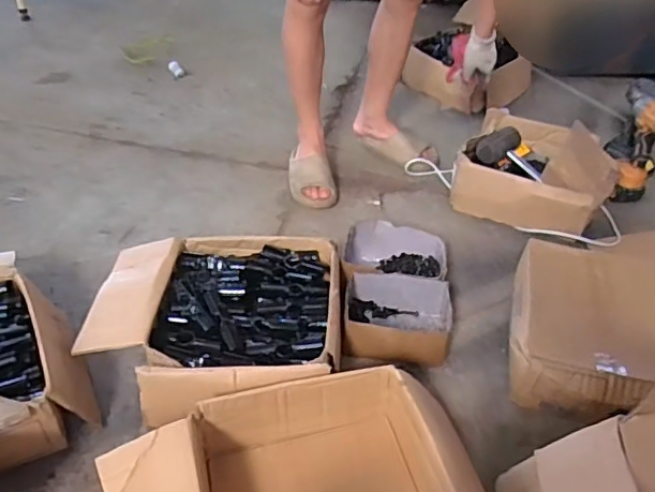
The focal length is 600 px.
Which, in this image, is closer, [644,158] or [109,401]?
[109,401]

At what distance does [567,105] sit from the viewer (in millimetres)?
2150

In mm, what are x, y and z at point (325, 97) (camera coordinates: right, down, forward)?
(-7, -509, 2040)

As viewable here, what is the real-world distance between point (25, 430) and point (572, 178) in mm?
1255

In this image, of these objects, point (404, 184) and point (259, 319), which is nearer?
point (259, 319)

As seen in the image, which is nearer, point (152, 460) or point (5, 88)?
point (152, 460)

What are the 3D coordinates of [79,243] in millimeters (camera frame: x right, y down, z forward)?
(-556, -5, 1341)

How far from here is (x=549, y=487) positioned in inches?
31.00

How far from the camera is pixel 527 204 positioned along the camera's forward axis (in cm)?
137.8

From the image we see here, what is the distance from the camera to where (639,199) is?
5.139 ft

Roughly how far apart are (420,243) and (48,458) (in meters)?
0.788

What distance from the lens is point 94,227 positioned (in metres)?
1.387

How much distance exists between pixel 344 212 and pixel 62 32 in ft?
5.418

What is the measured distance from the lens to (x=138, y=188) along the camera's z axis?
4.988ft

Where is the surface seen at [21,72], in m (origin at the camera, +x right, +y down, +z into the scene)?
(-1.067, -0.607, 2.086)

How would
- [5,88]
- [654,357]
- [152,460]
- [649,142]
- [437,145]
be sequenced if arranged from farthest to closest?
[5,88] → [437,145] → [649,142] → [654,357] → [152,460]

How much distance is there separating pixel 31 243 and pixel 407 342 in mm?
865

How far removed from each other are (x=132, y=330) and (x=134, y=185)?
657 millimetres

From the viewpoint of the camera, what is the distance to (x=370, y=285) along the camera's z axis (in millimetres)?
1185

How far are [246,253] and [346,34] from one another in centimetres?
165.4

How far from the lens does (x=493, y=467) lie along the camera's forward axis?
940 millimetres

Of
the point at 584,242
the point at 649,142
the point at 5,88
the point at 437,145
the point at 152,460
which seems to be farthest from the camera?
the point at 5,88

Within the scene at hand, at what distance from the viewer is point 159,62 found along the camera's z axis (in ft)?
7.173
